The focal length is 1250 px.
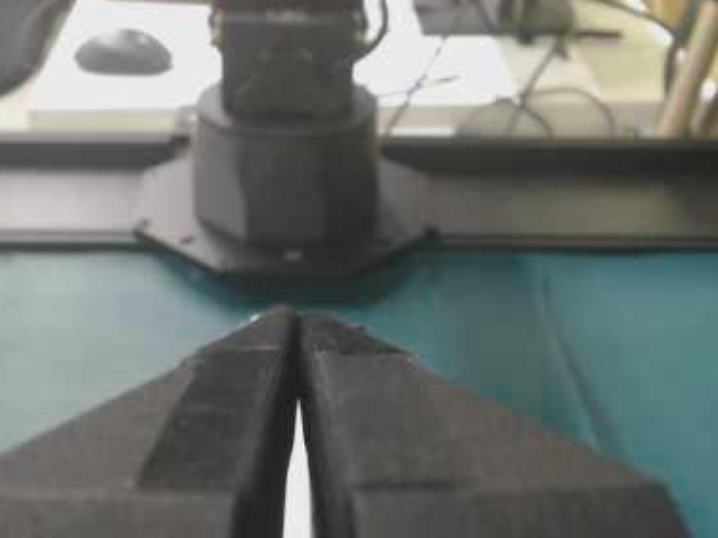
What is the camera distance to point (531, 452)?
98 millimetres

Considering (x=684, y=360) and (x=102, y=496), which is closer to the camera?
(x=102, y=496)

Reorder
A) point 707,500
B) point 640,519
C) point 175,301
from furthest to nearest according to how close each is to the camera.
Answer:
point 175,301
point 707,500
point 640,519

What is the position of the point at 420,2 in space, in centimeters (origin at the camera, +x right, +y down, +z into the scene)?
(6.4, -28.2, 132.5)

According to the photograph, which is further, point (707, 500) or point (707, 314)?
point (707, 314)

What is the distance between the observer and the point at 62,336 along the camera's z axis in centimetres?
63.4

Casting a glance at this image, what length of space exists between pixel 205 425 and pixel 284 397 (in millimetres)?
25

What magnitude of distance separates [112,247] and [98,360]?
118mm

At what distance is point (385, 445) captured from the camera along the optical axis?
0.101 metres

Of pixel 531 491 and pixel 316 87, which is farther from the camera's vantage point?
pixel 316 87

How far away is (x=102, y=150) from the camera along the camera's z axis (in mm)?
823

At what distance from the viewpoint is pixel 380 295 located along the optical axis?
664mm

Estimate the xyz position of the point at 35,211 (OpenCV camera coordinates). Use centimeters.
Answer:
(-20.1, -3.6, 76.5)

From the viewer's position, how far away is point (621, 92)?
1.154 meters

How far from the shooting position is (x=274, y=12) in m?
0.582

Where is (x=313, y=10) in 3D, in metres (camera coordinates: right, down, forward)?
(-0.022, -0.121, 0.583)

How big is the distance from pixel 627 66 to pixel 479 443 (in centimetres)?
116.6

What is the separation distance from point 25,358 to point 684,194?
43.1 cm

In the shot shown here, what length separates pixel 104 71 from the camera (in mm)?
1076

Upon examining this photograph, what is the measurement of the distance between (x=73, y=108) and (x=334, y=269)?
0.418 metres

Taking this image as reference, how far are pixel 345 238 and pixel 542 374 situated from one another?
5.30 inches

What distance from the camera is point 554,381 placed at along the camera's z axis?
1.981 feet

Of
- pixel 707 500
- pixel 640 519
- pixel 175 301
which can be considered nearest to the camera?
pixel 640 519
